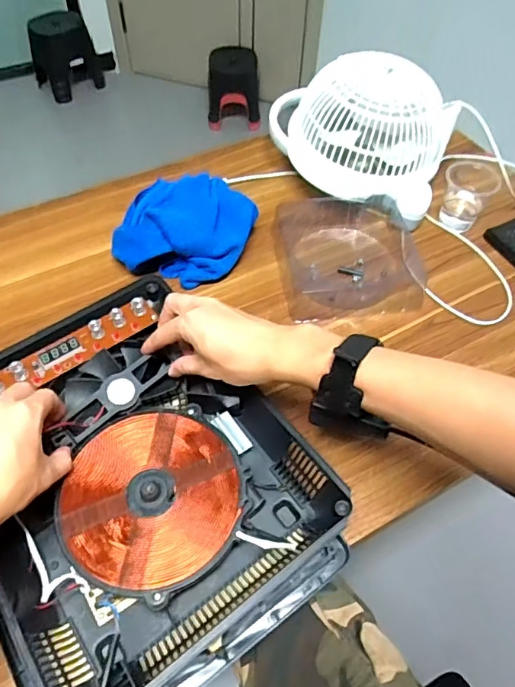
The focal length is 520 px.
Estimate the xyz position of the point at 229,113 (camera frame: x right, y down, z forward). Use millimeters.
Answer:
(-122, -1009, 2274)

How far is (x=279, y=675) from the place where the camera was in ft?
1.913

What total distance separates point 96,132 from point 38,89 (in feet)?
1.373

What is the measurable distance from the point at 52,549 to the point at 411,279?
50.6 centimetres

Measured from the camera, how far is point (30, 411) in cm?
40.4

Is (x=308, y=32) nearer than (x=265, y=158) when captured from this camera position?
No

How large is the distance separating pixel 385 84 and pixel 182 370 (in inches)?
19.24

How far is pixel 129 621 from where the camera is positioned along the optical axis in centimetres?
41.9

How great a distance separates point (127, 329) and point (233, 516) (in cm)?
23.1

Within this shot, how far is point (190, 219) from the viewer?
2.090 feet

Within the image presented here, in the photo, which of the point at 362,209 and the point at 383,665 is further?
the point at 362,209

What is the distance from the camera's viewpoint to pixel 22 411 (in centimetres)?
40.1

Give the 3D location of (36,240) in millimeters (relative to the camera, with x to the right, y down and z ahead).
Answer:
(-302, -141, 710)

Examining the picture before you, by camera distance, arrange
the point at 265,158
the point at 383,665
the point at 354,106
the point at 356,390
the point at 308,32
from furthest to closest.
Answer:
the point at 308,32
the point at 265,158
the point at 354,106
the point at 383,665
the point at 356,390

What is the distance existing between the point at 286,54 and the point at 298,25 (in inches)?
4.74

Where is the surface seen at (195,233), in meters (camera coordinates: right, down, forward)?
(-0.076, -0.135, 0.637)

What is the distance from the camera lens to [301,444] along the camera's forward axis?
471mm

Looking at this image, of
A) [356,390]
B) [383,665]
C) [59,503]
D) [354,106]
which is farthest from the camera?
[354,106]

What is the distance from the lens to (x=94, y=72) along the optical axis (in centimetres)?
245.2

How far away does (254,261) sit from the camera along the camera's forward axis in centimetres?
68.6

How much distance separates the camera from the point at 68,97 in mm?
2339

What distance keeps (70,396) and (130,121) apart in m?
2.141

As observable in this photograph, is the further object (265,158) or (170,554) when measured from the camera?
(265,158)
